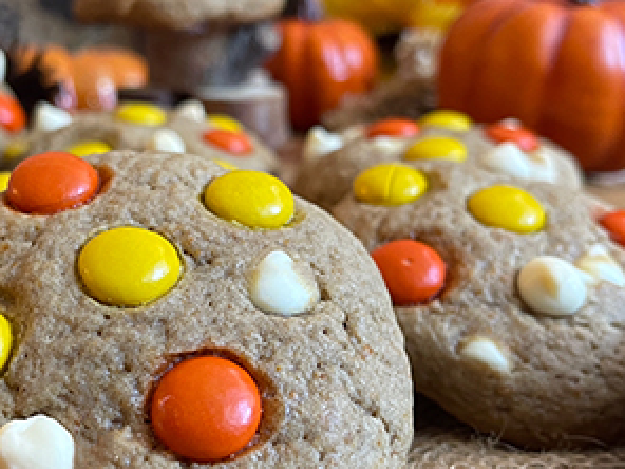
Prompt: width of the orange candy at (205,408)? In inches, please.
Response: 0.5 in

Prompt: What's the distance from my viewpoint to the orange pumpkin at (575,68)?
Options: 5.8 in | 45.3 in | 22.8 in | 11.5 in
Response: 11.5 in

